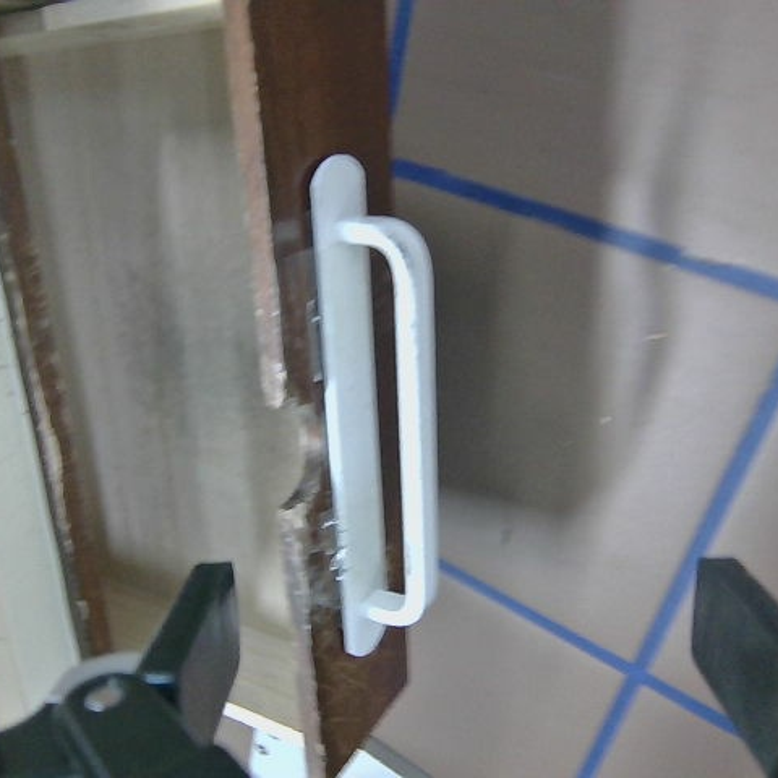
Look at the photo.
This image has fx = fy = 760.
What's the white handle's width (cm)? -> 3.8 cm
What's the depth to the white handle (cm)? -> 25.1 cm
